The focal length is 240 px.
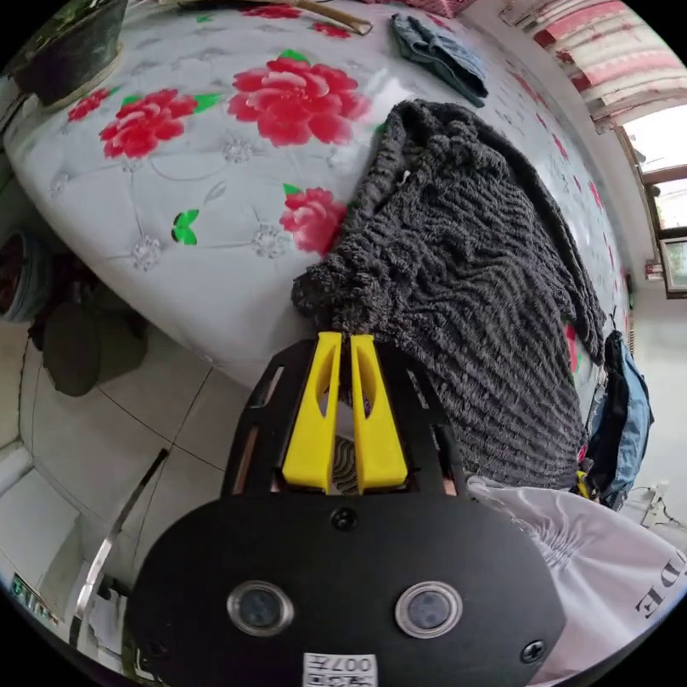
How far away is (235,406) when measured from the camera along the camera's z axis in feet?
2.707

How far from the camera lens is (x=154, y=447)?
705 mm

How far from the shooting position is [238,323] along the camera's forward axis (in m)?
0.173

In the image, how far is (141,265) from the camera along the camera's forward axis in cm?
14.3

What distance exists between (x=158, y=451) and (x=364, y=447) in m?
1.044

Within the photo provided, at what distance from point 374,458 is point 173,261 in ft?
0.628

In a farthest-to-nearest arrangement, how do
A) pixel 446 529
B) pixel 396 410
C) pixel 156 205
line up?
pixel 156 205
pixel 396 410
pixel 446 529

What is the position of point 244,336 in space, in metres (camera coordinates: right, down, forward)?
(-0.076, -0.005, 0.176)

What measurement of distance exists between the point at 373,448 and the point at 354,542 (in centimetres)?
2.9

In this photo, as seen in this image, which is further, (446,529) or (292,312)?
(292,312)

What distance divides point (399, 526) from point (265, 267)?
181mm

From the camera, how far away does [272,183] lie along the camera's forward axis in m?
0.176

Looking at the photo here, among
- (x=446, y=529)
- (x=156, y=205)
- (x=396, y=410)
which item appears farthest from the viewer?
(x=156, y=205)

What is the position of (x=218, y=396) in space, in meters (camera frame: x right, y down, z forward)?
(-0.460, 0.199, 0.803)

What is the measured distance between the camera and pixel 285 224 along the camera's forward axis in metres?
0.181

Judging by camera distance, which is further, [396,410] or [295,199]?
[295,199]

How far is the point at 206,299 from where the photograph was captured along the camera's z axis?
0.163m

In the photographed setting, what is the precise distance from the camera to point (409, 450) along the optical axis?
0.222ft

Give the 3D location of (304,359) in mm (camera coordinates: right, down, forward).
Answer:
(-17, 7, 101)

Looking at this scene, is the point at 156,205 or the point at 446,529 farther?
the point at 156,205

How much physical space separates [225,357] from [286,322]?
0.058 metres

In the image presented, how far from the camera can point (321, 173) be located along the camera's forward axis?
191 millimetres

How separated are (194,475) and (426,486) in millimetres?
1055
